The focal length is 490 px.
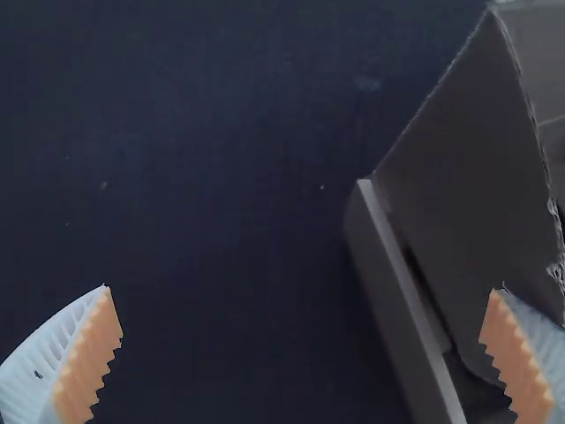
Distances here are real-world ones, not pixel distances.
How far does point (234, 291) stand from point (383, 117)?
5.58 inches

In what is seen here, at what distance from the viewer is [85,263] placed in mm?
272

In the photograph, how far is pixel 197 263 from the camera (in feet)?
0.898

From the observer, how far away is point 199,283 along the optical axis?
270 mm

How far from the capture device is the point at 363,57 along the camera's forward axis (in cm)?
31.5

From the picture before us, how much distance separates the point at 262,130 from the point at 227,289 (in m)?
0.100

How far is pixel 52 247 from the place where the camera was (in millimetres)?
275

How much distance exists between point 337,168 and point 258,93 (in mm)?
73

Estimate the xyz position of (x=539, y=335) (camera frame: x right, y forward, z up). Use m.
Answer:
(0.058, 0.104, -0.028)

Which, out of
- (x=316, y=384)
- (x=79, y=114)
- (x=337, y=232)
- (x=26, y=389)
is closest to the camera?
(x=26, y=389)

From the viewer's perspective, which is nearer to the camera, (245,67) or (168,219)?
(168,219)

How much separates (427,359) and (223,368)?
12.5 cm

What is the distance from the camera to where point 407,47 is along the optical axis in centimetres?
31.9

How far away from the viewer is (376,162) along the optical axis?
29.3cm

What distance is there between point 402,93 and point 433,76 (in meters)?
0.029

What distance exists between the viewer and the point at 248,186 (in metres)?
0.287

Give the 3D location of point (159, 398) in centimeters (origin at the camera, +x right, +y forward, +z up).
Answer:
(-8.3, 25.1, -10.2)

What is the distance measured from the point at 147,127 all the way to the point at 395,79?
16.7 centimetres

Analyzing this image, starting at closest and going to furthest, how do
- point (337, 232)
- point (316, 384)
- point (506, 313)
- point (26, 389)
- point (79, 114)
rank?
point (26, 389)
point (506, 313)
point (316, 384)
point (337, 232)
point (79, 114)

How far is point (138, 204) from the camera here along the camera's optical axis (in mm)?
284

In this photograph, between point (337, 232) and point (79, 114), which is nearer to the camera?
point (337, 232)

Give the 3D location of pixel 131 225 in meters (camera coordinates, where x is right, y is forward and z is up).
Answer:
(-0.105, 0.280, -0.003)

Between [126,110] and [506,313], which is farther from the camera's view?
[126,110]
